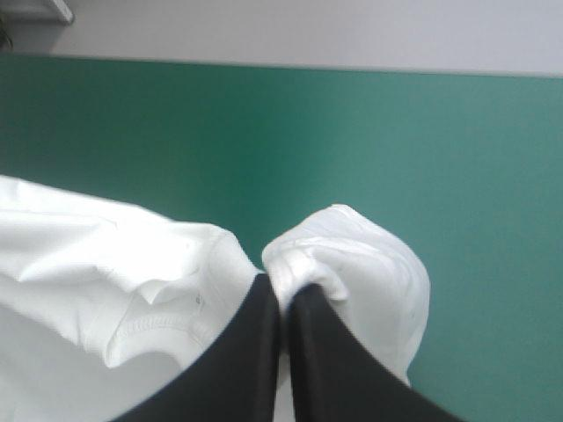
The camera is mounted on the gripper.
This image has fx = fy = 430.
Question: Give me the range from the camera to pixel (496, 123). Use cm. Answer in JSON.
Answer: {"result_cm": 52.5}

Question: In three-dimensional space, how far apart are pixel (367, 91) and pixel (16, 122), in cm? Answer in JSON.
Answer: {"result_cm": 48.6}

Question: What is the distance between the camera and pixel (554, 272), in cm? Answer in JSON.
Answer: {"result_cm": 45.3}

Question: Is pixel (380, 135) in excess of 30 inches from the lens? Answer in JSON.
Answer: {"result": false}

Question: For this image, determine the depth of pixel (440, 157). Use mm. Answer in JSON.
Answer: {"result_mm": 527}

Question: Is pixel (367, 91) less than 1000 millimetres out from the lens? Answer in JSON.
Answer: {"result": true}

